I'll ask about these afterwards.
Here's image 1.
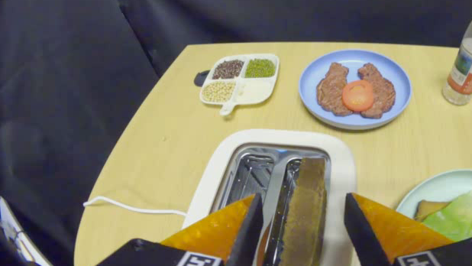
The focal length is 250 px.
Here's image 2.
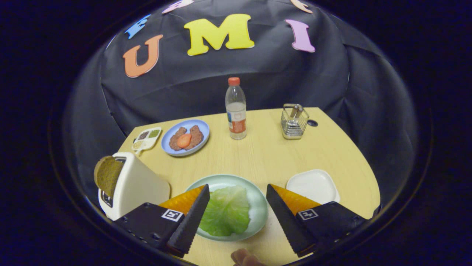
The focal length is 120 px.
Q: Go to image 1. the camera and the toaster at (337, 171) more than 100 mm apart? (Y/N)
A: Y
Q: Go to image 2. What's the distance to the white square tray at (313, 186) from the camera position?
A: Looks like 242 mm.
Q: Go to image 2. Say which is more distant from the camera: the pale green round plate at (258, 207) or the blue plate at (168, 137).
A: I'd go with the blue plate.
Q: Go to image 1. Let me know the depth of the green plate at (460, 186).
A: Roughly 226 mm from the viewpoint.
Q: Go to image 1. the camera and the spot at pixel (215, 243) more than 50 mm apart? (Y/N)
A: Y
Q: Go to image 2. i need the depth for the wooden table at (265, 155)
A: I'd estimate 363 mm.
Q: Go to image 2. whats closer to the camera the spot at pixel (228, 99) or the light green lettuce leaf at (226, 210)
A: the light green lettuce leaf at (226, 210)
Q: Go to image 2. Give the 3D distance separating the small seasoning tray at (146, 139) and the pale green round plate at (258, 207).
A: approx 545 mm
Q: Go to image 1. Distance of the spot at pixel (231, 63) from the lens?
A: It's about 543 mm away.
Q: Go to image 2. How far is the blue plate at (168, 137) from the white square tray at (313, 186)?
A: About 557 mm, straight-line.
